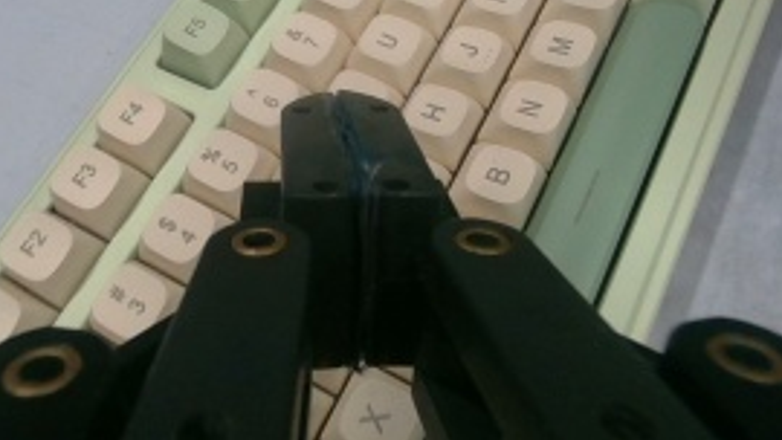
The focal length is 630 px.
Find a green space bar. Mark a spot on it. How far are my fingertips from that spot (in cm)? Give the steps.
Where the fingertips would meet: at (329, 161), depth ≈ 10.8 cm
Green space bar: at (580, 218), depth ≈ 12.9 cm
Ahead = object depth − fingertip depth = 12.9 − 10.8 = 2.1 cm
Right of the fingertips ≈ 5.3 cm
Down from the fingertips ≈ 1.1 cm
Distance = √(ahead² + right² + down²) = √(2.1² + 5.3² + 1.1²) = 5.8 cm
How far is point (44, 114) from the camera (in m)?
0.21
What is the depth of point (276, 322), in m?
0.06
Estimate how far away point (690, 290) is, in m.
0.14
